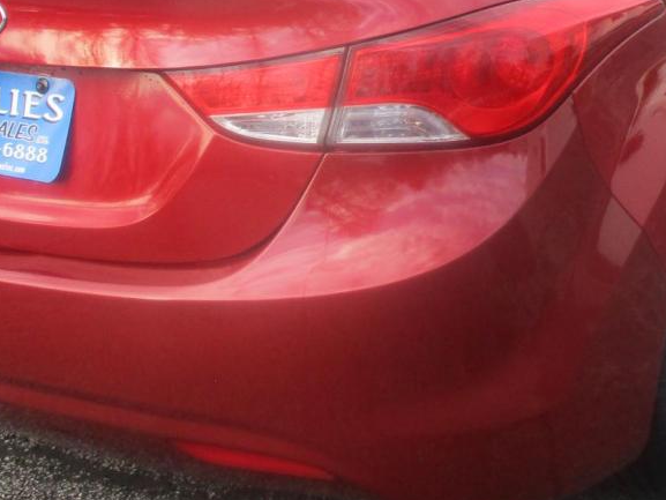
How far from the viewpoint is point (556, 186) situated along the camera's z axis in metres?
2.04

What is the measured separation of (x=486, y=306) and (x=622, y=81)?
1.47 ft

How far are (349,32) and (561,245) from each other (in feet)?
1.48

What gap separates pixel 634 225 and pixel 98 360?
85 centimetres

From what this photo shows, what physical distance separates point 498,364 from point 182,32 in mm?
668

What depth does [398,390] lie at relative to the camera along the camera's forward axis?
2.04 metres

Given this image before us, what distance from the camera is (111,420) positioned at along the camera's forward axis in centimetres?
221

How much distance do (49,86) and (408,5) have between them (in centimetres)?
57

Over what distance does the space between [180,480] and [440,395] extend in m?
0.82

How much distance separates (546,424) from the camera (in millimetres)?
2159

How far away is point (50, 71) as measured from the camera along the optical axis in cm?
214

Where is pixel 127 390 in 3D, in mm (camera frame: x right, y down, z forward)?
(-301, 206, 2159)

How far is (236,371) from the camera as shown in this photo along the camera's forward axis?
2063mm

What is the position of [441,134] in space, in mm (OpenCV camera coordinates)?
(153, -163, 1963)

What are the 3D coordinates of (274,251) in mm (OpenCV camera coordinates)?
(-82, 0, 2024)

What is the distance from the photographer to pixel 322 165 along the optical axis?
198 cm

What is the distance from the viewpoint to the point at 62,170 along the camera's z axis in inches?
84.6

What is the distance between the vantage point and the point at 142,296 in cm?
209
